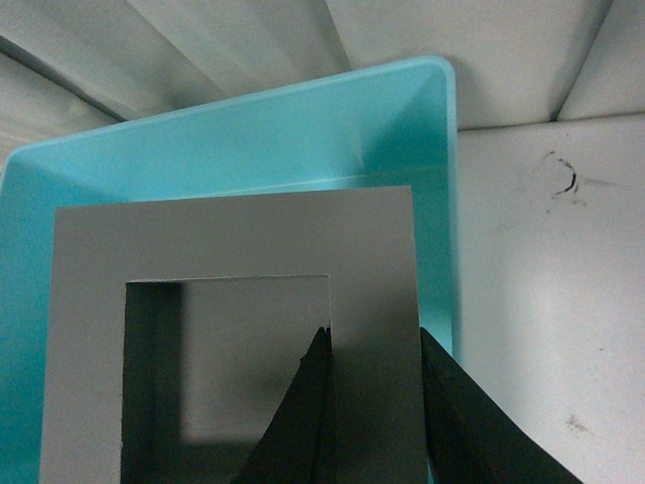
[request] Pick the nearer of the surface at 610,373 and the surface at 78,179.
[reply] the surface at 610,373
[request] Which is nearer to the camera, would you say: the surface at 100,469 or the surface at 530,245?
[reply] the surface at 100,469
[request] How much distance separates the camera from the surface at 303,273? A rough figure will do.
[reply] 9 centimetres
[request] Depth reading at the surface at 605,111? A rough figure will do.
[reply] 24 centimetres
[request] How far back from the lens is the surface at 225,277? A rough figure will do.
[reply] 9 centimetres
